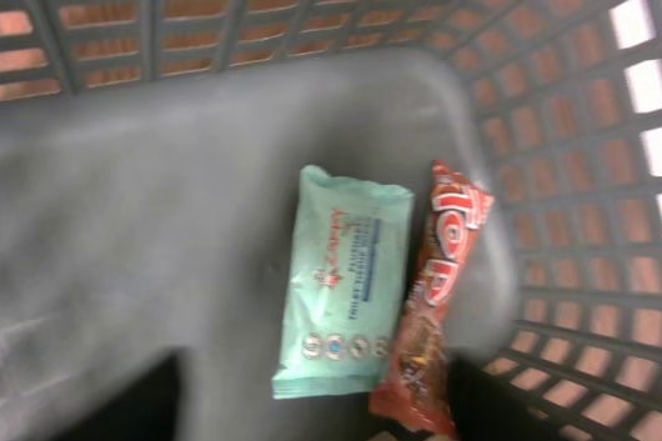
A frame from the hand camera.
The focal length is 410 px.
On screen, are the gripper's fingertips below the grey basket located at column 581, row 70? yes
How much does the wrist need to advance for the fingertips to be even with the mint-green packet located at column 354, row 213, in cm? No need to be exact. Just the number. 15
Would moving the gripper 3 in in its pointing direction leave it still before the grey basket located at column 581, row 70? yes
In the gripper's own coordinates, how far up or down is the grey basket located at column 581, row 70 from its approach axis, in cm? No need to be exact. up 5
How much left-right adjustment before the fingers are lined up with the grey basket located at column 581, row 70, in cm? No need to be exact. right 16
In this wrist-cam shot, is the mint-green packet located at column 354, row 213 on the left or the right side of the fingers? right
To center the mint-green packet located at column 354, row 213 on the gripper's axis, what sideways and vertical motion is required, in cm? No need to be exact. right 3, down 3
